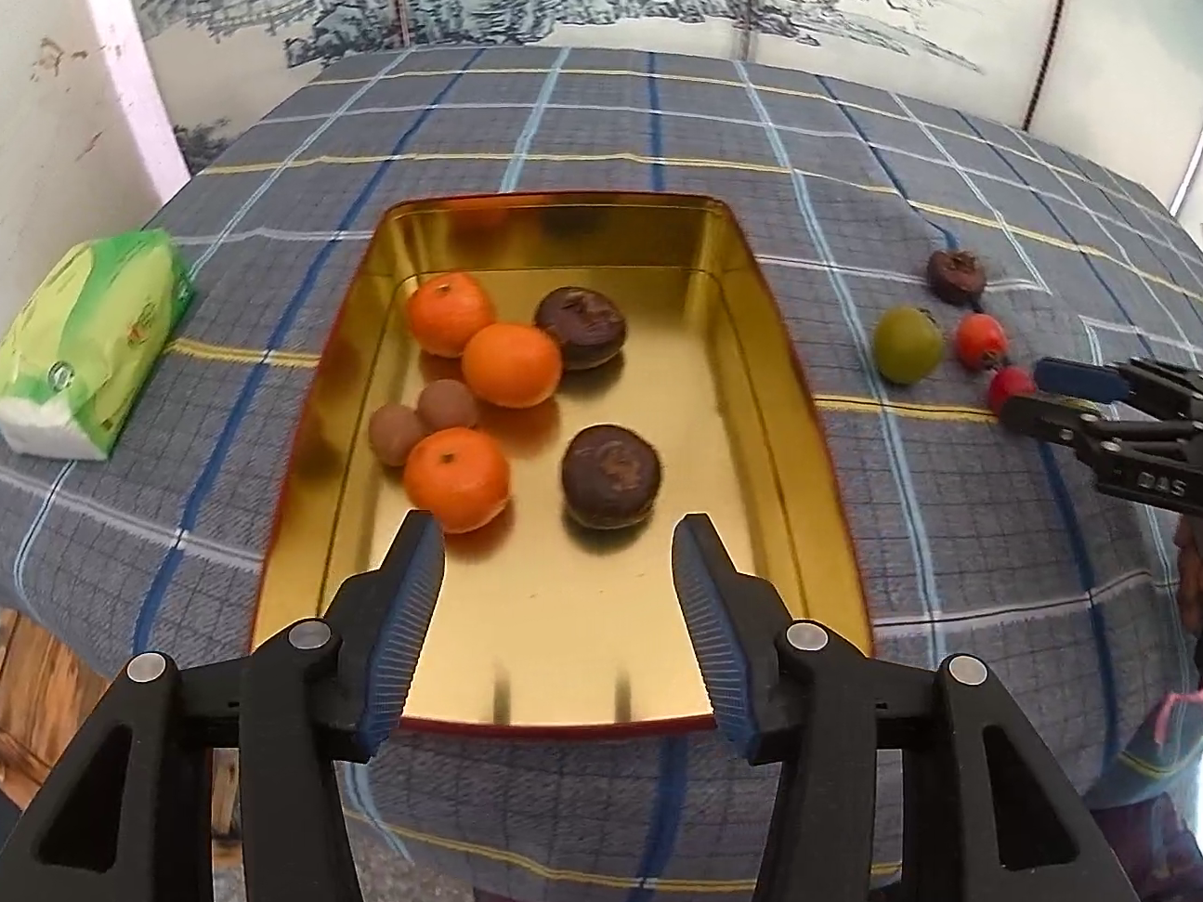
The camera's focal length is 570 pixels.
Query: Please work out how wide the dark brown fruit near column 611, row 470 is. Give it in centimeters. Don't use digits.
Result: Four centimetres.
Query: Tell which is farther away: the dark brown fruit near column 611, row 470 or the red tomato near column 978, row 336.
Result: The red tomato.
